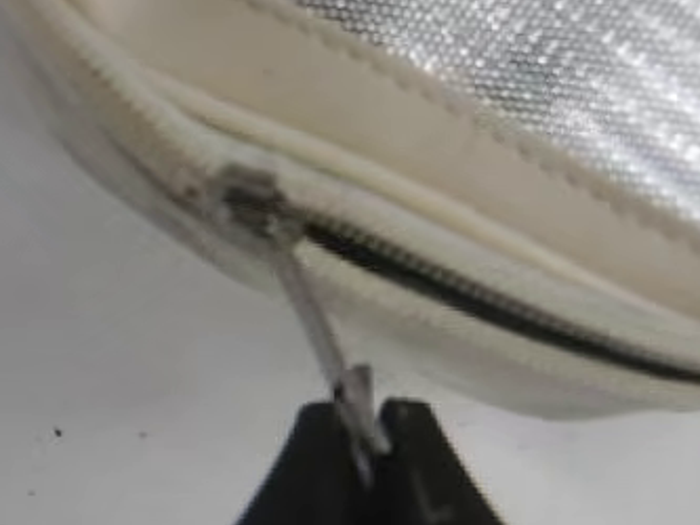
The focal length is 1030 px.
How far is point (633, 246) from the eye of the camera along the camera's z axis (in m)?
0.120

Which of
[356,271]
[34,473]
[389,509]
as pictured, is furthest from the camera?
[34,473]

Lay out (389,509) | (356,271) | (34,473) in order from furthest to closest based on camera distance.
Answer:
(34,473) > (356,271) > (389,509)

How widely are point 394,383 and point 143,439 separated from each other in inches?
2.42

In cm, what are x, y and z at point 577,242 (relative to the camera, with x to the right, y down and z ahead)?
(2.6, -0.2, 11.8)

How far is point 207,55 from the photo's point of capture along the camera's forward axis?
4.46 inches

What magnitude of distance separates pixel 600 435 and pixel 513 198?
6.32 inches

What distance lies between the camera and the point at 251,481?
0.251 meters

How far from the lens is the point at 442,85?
4.67 inches

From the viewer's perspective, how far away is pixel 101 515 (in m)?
0.245

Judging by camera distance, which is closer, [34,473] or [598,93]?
[598,93]

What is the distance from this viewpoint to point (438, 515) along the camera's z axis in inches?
3.63

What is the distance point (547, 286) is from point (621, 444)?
0.526 feet

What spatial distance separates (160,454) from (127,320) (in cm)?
3.3

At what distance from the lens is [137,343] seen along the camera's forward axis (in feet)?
0.816

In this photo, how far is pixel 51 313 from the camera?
247mm

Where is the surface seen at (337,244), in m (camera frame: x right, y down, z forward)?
(-0.001, -0.002, 0.117)

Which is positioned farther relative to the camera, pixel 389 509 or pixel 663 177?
pixel 663 177

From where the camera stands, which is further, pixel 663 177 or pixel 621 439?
pixel 621 439

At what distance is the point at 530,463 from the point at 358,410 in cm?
15.6

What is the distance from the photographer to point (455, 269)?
115 millimetres

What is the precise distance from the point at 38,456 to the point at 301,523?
17.0cm

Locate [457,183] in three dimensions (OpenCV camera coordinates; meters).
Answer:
(0.012, -0.009, 0.116)
